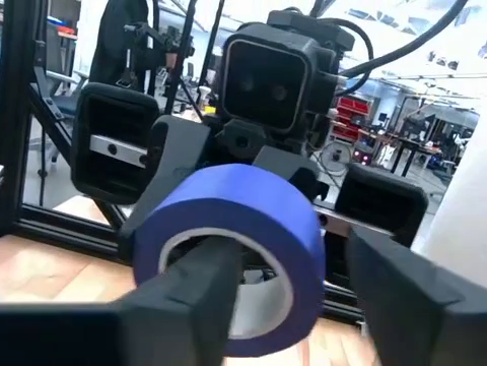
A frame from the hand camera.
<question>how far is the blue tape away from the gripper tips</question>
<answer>2.8 centimeters</answer>
